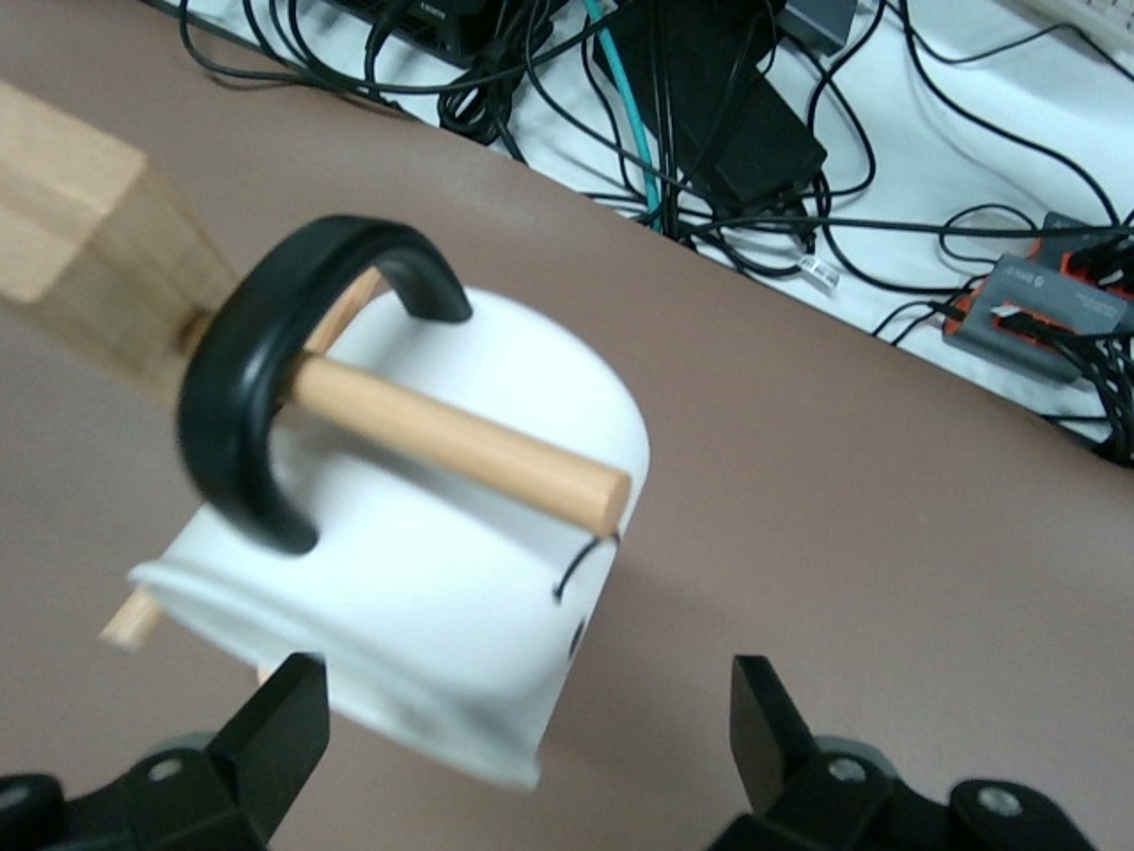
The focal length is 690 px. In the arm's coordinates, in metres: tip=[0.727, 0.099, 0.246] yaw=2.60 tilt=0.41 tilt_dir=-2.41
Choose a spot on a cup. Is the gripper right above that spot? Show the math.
Cup: pixel (459, 585)
Spot straight below the gripper: (529, 692)
Offset right in the picture ≈ -0.016 m
Offset up in the picture ≈ 0.022 m
Picture right, in the arm's axes = (cos(yaw), sin(yaw)) = (cos(2.60), sin(2.60)) = (-0.857, 0.516)
Picture up, in the arm's axes = (-sin(yaw), cos(yaw)) = (-0.516, -0.857)
Move = offset right * picture right + offset up * picture up = -0.016 * (-0.857, 0.516) + 0.022 * (-0.516, -0.857) = (0.002, -0.027) m
Goal = tip + move = (0.727, 0.099) + (0.002, -0.027) = (0.729, 0.072) m
Distance to move = sqrt(0.002^2 + (-0.027)^2) = 0.027 m
Lined up (within 0.02 m)? 0.027 >= 0.02, so no
